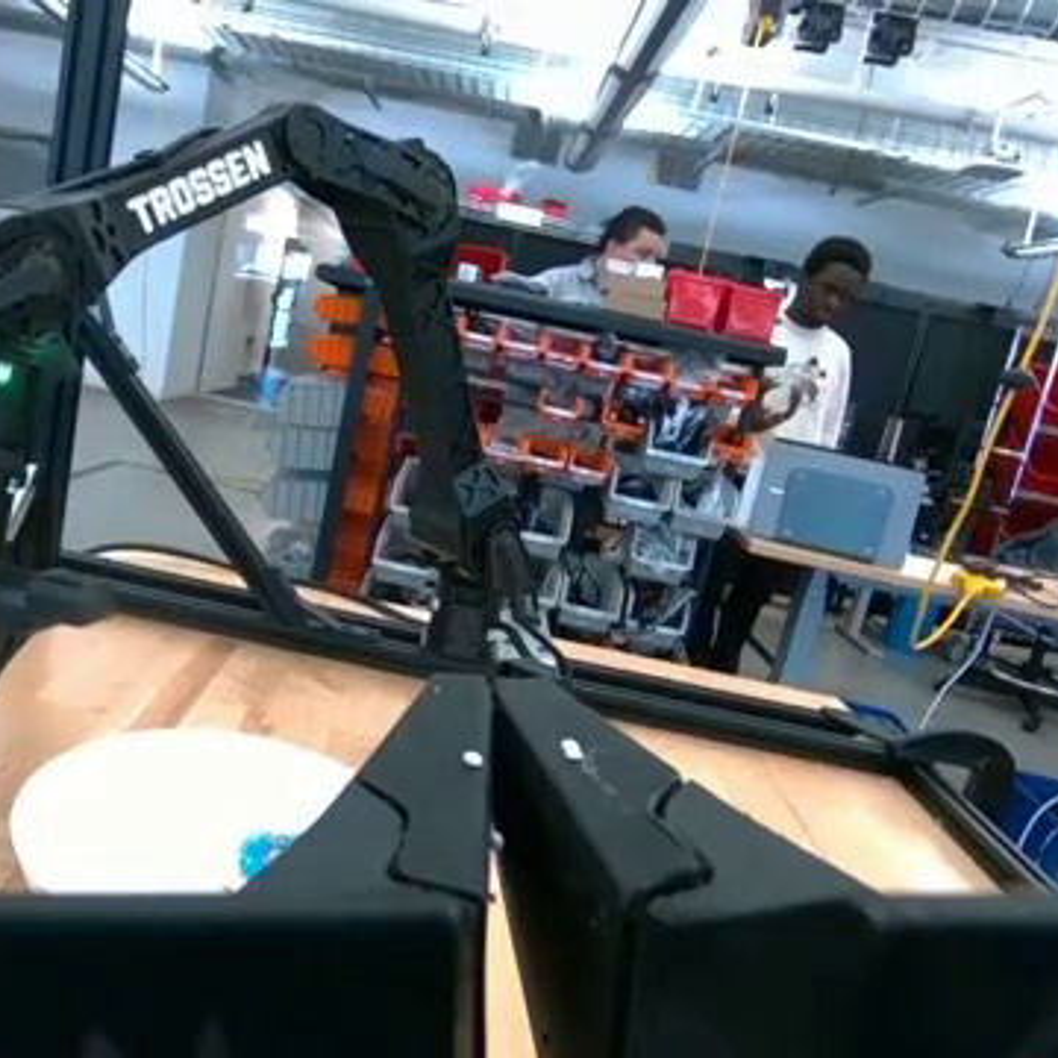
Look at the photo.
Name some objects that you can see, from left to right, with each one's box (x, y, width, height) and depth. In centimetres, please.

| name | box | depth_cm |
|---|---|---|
| white round plate | [9, 729, 344, 164] | 47.8 |
| red plastic bin | [664, 270, 71, 62] | 221.5 |
| red plastic bin | [720, 285, 65, 59] | 221.3 |
| blue-gray box | [738, 438, 188, 129] | 215.0 |

